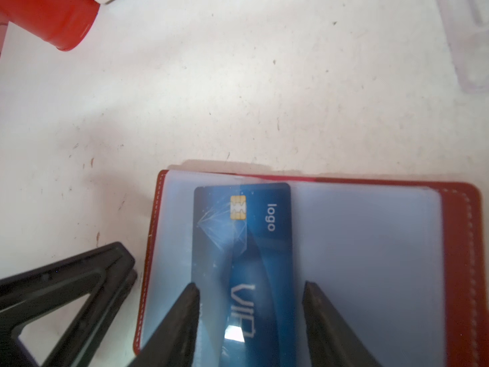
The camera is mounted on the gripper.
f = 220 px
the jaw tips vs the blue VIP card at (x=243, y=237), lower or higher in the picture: lower
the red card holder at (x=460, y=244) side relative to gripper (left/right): right
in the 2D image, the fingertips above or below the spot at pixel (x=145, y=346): above
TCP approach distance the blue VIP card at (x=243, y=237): 2.0 cm
